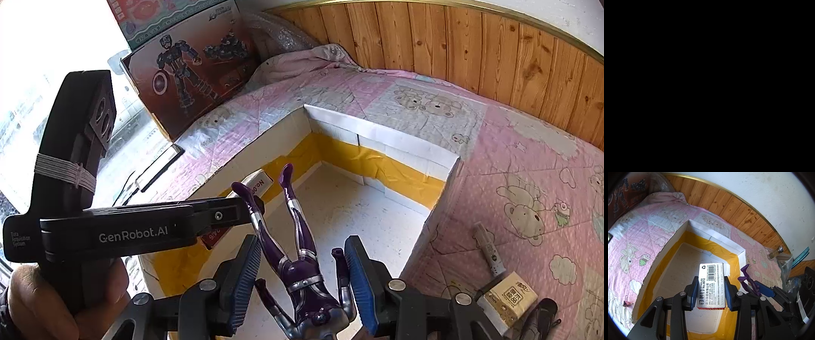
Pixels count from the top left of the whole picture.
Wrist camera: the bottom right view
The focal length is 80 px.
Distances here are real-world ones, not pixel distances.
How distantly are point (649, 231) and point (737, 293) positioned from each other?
0.389m

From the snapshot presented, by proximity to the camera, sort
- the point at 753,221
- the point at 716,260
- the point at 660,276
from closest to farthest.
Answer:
the point at 660,276
the point at 716,260
the point at 753,221

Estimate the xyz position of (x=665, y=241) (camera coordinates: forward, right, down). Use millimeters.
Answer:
(283, -179, -64)

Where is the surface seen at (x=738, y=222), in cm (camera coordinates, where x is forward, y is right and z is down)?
(57.7, 22.7, -28.4)

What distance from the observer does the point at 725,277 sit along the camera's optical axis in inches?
4.35

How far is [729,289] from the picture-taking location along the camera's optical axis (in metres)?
0.087

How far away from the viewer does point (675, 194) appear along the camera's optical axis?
403 mm

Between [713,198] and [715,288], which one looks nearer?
[715,288]

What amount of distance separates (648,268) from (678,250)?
0.131m

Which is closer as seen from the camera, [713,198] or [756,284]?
[756,284]

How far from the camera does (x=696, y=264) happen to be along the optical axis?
29.3cm

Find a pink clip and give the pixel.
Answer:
[626, 303]

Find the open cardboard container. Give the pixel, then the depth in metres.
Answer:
(742,254), 0.273 metres

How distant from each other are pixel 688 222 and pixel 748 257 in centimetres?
40.5

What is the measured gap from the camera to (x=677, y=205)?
0.435 metres

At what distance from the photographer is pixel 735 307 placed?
65mm

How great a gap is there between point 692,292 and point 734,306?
46 millimetres

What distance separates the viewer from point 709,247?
29.9cm

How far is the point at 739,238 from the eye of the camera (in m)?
0.534
